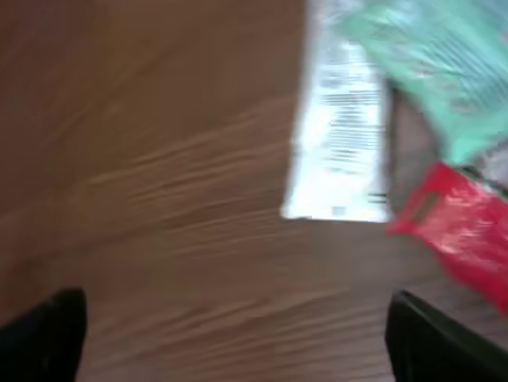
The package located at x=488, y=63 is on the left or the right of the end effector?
Right, judging by the image.
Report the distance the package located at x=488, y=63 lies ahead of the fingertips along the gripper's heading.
Estimated 13.2 centimetres.
